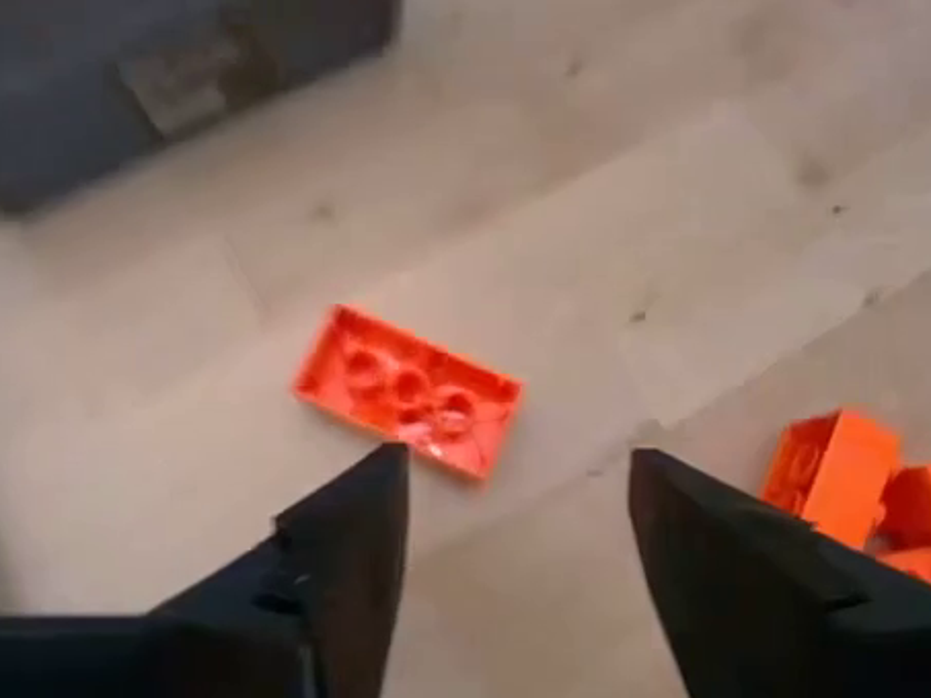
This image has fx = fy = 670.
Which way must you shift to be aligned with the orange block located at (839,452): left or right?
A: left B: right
B: right
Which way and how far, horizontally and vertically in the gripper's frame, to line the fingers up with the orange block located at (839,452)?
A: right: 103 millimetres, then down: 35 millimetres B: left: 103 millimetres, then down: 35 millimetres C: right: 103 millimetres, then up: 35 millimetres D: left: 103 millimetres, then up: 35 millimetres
A: right: 103 millimetres, then down: 35 millimetres
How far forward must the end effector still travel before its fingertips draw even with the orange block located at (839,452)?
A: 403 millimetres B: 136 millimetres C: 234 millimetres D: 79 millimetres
D: 79 millimetres
